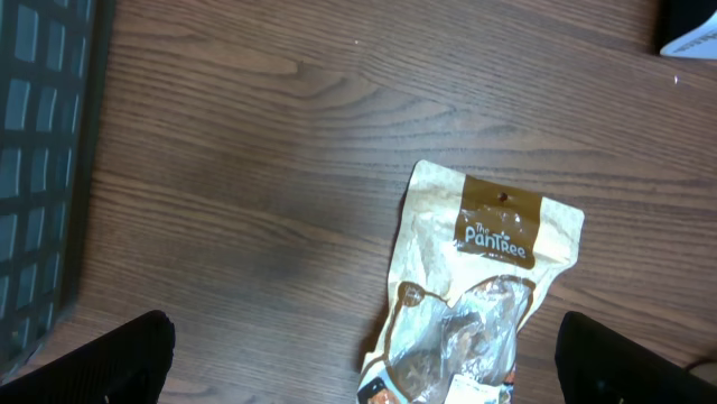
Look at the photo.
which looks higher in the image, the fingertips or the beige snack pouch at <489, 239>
the beige snack pouch at <489, 239>
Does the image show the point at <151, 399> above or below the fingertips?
below
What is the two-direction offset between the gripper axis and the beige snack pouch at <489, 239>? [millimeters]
right 104 millimetres, down 81 millimetres
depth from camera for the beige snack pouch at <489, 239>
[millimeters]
~290 millimetres
